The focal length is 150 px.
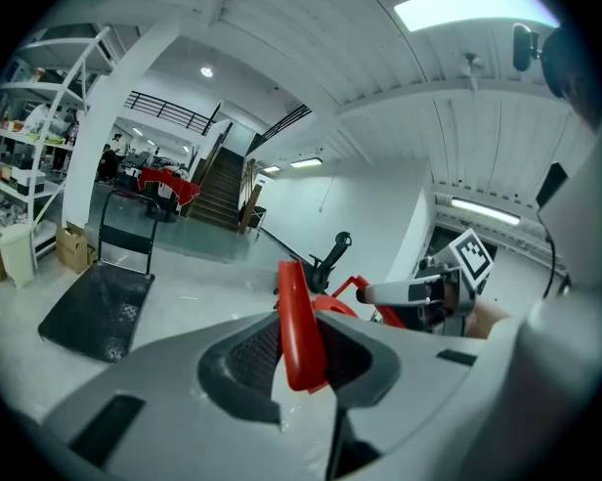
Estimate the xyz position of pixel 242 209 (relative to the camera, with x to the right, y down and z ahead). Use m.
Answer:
(-1.576, -0.838, 3.789)

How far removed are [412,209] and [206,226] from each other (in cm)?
378.6

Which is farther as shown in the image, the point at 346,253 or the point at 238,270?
the point at 346,253

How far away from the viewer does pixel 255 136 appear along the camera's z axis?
278.75 inches

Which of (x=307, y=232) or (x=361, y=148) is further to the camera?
(x=307, y=232)

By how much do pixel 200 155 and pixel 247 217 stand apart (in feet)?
5.671

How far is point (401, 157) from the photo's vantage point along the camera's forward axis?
2.096m

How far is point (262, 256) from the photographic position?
263.2 cm

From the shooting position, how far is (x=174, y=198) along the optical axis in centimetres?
205.2

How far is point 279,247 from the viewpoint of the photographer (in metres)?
3.841

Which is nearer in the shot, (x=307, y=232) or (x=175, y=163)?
(x=175, y=163)

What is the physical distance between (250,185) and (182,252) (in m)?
3.295

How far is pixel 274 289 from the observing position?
2.164m

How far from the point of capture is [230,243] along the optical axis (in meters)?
2.479

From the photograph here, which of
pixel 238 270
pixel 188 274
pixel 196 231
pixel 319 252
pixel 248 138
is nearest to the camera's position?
pixel 188 274

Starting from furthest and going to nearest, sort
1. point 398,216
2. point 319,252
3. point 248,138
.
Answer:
point 248,138, point 319,252, point 398,216

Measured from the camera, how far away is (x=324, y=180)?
347.6 cm

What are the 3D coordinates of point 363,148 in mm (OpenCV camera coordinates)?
(1063, -1571, 2170)

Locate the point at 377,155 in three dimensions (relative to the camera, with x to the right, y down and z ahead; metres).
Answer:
(1.452, -1.591, 2.385)

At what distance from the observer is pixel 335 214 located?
2968 millimetres

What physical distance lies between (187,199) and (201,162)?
3.857ft

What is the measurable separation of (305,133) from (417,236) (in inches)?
109.85

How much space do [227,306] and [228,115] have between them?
9.418 metres
